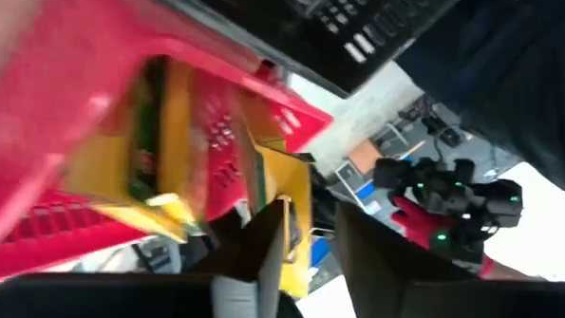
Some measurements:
How much farther from the viewer is the spot at (528, 19) than the spot at (298, 18)? 22.1 cm
Quick one: depth of the spot at (218, 21)? 8.4 cm
From where this photo was taken, how far away is the crayon boxes near (154, 148)? 10.7 cm
